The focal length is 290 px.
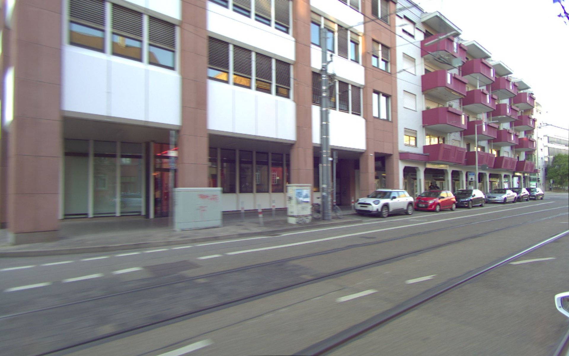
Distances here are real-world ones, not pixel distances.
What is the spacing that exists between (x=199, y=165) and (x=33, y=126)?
518 centimetres

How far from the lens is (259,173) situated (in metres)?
19.6

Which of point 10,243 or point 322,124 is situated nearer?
point 10,243

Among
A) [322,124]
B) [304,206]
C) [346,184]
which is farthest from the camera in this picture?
[346,184]

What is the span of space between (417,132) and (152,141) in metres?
19.3

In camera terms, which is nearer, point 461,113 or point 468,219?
point 468,219

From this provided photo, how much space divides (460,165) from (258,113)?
23562 mm

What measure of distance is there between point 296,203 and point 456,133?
22869 mm

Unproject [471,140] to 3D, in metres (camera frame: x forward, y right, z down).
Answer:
(30.52, 19.33, -4.02)

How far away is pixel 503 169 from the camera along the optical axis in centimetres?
3695

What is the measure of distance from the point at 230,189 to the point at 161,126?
23.4ft

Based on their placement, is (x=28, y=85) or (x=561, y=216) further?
(x=561, y=216)

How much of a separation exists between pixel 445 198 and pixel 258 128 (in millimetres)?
14734

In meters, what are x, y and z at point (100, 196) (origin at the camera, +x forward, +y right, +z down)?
(13.90, -8.86, 0.75)

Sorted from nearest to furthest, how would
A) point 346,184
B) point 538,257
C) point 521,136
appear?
point 538,257 → point 346,184 → point 521,136

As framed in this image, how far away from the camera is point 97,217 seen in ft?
45.0

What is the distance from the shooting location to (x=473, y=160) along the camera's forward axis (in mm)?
26827

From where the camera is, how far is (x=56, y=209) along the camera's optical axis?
894 centimetres

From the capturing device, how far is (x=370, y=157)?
63.2 feet

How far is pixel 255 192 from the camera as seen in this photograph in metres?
18.3

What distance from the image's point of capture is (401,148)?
71.6 feet

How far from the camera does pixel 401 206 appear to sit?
684 inches

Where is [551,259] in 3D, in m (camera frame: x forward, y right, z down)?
(5.85, 5.32, 1.53)
